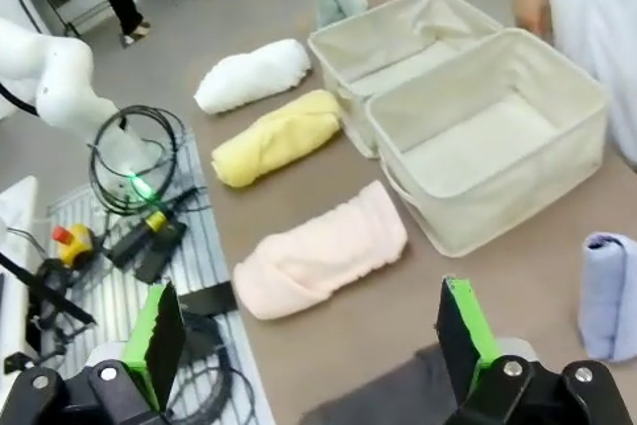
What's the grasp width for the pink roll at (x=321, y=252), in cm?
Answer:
I'd say 9.9 cm.
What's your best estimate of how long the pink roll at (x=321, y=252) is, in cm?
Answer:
Approximately 23.6 cm.
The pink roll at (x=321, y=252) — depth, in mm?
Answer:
I'd estimate 599 mm.
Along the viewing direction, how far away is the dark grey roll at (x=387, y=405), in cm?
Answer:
Somewhere near 44.3 cm.
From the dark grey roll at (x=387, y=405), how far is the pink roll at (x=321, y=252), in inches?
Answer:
My estimate is 8.5 in.
